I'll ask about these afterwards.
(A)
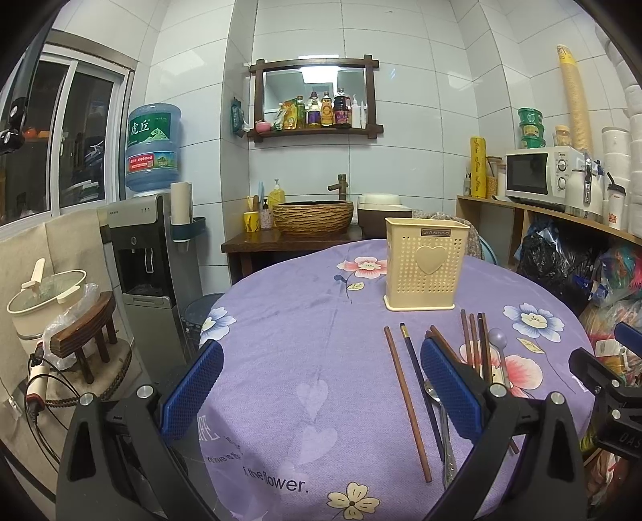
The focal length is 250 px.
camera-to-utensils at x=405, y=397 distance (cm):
23
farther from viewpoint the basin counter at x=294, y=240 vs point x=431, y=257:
basin counter at x=294, y=240
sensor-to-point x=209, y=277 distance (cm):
112
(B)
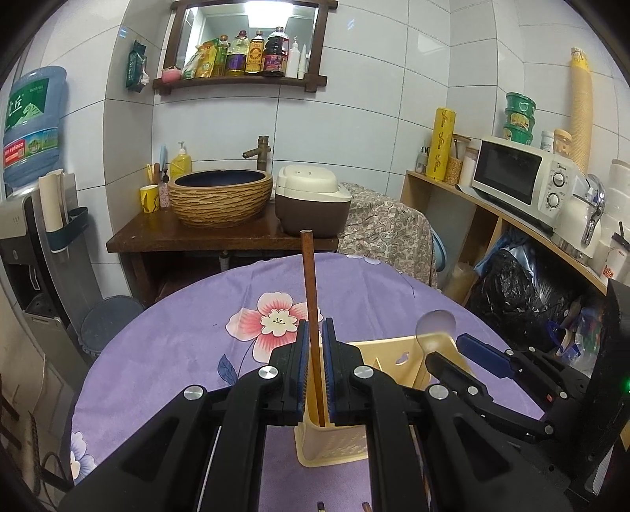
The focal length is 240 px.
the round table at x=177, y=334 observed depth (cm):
34
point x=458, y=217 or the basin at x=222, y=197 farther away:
point x=458, y=217
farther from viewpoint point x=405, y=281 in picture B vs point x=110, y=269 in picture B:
point x=110, y=269 in picture B
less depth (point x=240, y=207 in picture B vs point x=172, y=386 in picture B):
point x=172, y=386 in picture B
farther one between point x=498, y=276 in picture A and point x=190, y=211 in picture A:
point x=190, y=211 in picture A
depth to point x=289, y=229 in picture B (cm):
72
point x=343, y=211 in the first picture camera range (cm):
104
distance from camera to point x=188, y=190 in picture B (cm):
61
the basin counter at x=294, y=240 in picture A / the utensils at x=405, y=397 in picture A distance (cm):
85
